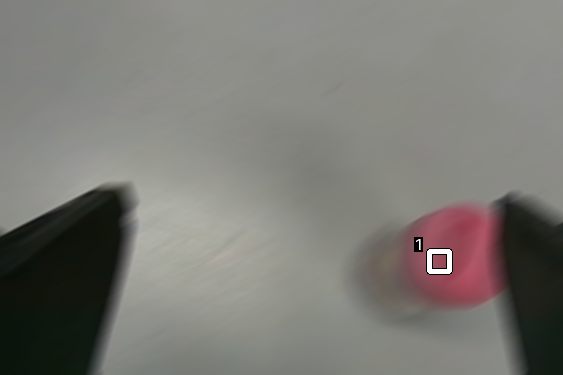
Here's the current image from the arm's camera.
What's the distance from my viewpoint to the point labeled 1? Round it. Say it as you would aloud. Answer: twenty-seven centimetres
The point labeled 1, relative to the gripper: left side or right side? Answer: right
